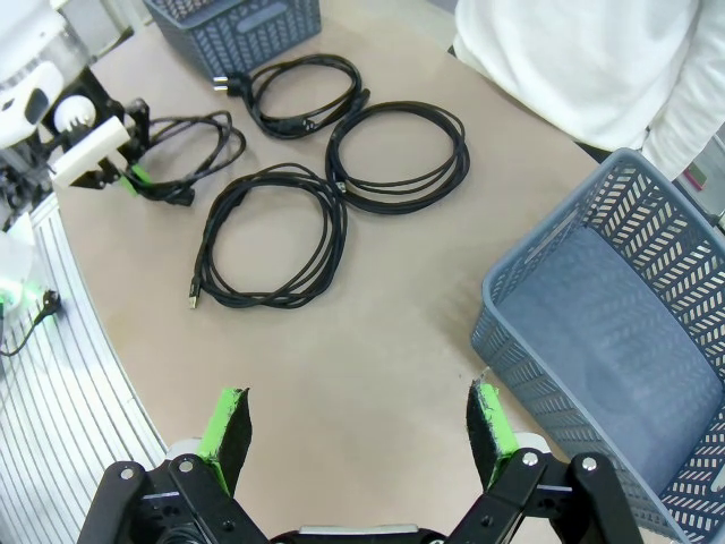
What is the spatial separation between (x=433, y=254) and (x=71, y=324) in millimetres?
612

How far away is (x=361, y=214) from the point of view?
0.445 metres

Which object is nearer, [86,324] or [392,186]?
[392,186]

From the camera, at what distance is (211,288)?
413 mm

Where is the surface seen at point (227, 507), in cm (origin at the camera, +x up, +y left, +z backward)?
(-4.9, 2.9, -7.6)

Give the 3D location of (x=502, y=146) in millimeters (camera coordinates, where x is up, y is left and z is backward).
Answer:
(165, -171, -466)

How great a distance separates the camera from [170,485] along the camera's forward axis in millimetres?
85

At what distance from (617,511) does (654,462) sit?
1.208 feet

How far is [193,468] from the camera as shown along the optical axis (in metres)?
0.086

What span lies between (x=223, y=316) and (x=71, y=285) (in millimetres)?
430

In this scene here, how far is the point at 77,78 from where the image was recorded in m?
0.267

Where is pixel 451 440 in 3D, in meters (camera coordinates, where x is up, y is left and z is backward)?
(-0.146, -0.082, -0.354)

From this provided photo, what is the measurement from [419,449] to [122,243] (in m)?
0.428

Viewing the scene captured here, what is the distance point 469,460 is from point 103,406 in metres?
0.539

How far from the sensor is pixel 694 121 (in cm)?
35.4

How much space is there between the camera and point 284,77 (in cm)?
54.1

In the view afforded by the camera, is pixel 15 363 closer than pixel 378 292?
No

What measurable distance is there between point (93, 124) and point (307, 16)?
1.299 feet

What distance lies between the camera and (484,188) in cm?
44.5

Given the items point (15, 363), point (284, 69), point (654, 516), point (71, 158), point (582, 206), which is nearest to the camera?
point (654, 516)

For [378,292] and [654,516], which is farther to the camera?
[378,292]

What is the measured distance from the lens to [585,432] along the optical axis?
260 mm

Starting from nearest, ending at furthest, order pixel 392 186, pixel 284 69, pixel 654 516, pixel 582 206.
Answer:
pixel 654 516 → pixel 582 206 → pixel 392 186 → pixel 284 69
